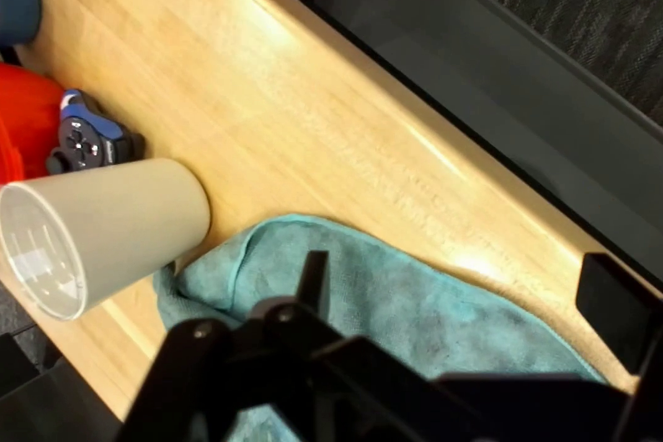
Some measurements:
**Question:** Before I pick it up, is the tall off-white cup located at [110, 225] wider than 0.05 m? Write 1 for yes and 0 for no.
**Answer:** 1

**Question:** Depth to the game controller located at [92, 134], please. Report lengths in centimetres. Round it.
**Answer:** ~37 cm

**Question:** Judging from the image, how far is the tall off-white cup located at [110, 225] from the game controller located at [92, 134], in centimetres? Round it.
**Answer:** ~11 cm

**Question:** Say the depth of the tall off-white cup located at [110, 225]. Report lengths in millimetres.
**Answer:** ~301 mm

